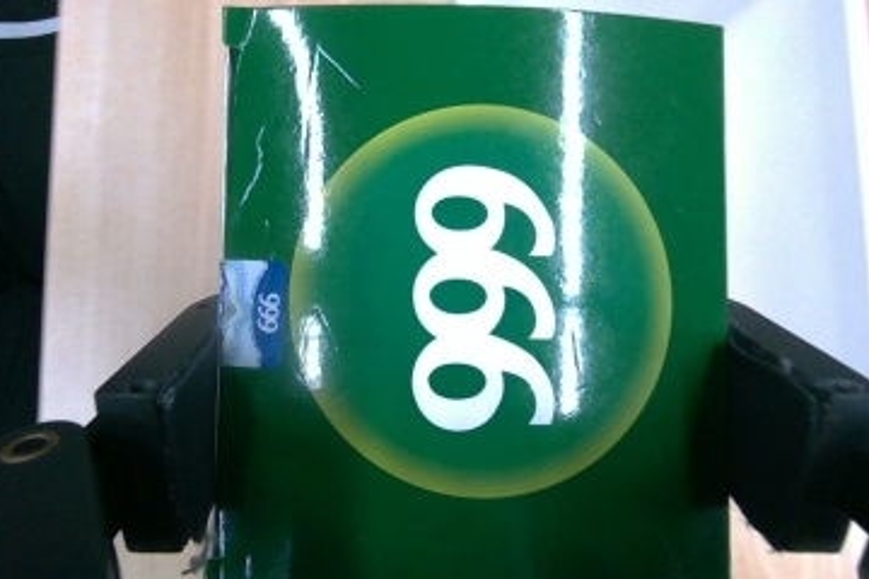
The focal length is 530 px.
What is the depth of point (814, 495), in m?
0.07
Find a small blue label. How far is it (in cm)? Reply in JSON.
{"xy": [257, 281], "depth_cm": 7.7}
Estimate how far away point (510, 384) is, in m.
0.08
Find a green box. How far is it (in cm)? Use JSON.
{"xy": [471, 428], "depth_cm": 7.7}
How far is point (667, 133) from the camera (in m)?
0.08
